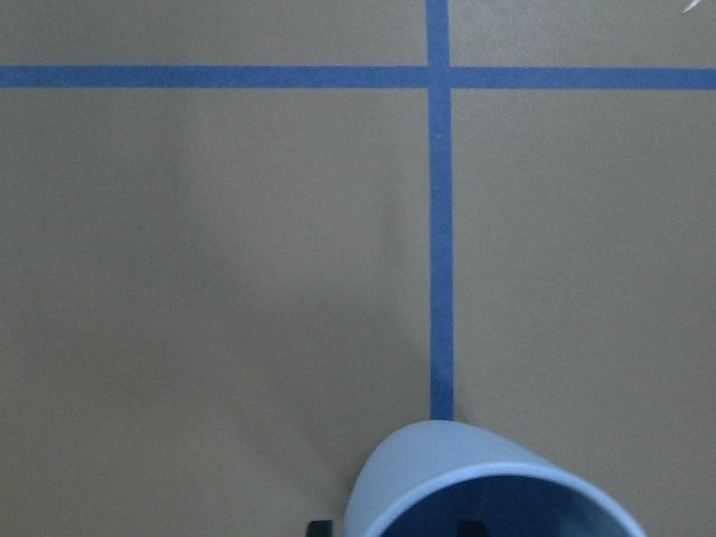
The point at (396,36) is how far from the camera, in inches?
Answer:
9.2
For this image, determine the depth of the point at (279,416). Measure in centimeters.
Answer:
22.3
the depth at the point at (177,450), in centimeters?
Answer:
22.1
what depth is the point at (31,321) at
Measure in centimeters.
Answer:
22.2
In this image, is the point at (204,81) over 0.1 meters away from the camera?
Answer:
Yes
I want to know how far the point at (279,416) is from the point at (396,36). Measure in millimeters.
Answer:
176
